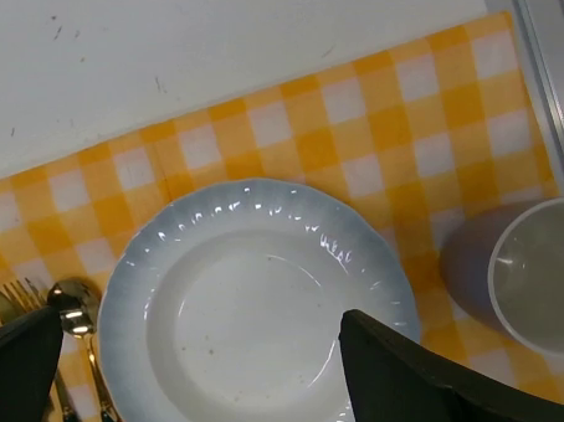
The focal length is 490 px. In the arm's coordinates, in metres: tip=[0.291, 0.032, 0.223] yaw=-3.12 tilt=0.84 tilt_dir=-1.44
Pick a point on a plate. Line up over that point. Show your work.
Plate: at (229, 292)
Where the gripper would land: (243, 273)
Error right in the image ≈ -0.009 m
Error up in the image ≈ -0.014 m
Image right, in the arm's axes = (cos(yaw), sin(yaw)) = (cos(-3.12), sin(-3.12)) = (-1.000, -0.022)
Image up, in the arm's axes = (-sin(yaw), cos(yaw)) = (0.022, -1.000)
Move = error right × image right + error up × image up = -0.009 × (-1.000, -0.022) + (-0.014) × (0.022, -1.000) = (0.009, 0.014) m
Target = tip + move = (0.291, 0.032) + (0.009, 0.014) = (0.300, 0.046) m
Distance to move = √(0.009² + 0.014²) = 0.017 m
Lined up before the move (within 0.02 m)? 0.017 < 0.02, so yes
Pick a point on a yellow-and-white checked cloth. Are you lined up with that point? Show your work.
Yellow-and-white checked cloth: at (418, 133)
Where the gripper would land: (243, 273)
Error right in the image ≈ 0.117 m
Error up in the image ≈ 0.095 m
Image right, in the arm's axes = (cos(yaw), sin(yaw)) = (cos(-3.12), sin(-3.12)) = (-1.000, -0.022)
Image up, in the arm's axes = (-sin(yaw), cos(yaw)) = (0.022, -1.000)
Move = error right × image right + error up × image up = 0.117 × (-1.000, -0.022) + 0.095 × (0.022, -1.000) = (-0.115, -0.098) m
Target = tip + move = (0.291, 0.032) + (-0.115, -0.098) = (0.176, -0.066) m
Distance to move = √((-0.115)² + (-0.098)²) = 0.151 m
Lined up (within 0.02 m)? 0.151 ≥ 0.02, so no
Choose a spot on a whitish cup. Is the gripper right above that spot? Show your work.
Whitish cup: at (522, 266)
Where the gripper would land: (243, 273)
Error right in the image ≈ 0.189 m
Error up in the image ≈ 0.007 m
Image right, in the arm's axes = (cos(yaw), sin(yaw)) = (cos(-3.12), sin(-3.12)) = (-1.000, -0.022)
Image up, in the arm's axes = (-sin(yaw), cos(yaw)) = (0.022, -1.000)
Move = error right × image right + error up × image up = 0.189 × (-1.000, -0.022) + 0.007 × (0.022, -1.000) = (-0.189, -0.011) m
Target = tip + move = (0.291, 0.032) + (-0.189, -0.011) = (0.102, 0.021) m
Distance to move = √((-0.189)² + (-0.011)²) = 0.189 m
Lined up (within 0.02 m)? 0.189 ≥ 0.02, so no
